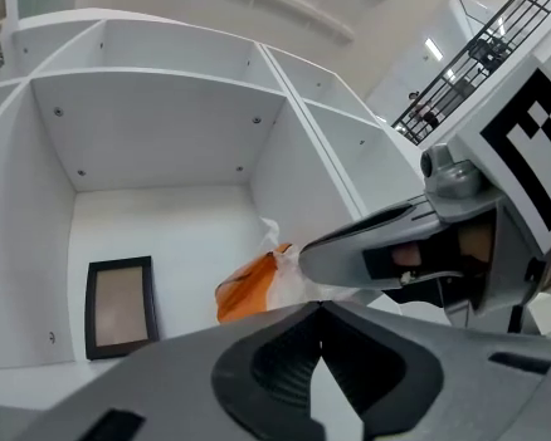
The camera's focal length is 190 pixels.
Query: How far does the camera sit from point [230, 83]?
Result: 9.5 inches
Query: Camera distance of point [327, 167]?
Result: 8.7 inches
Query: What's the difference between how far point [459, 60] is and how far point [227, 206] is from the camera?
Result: 56.5 inches
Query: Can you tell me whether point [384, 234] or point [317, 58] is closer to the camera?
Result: point [384, 234]
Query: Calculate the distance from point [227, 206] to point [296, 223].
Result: 7.6 inches
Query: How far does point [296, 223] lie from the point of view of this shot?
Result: 11.7 inches
